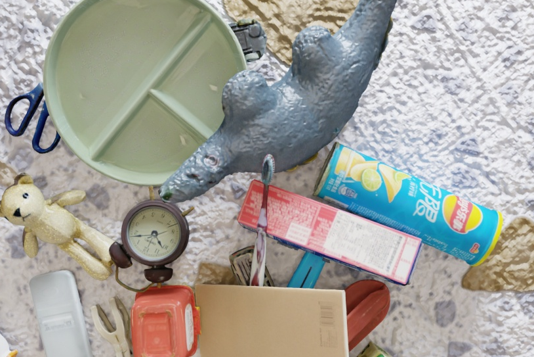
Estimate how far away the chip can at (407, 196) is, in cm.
70.6
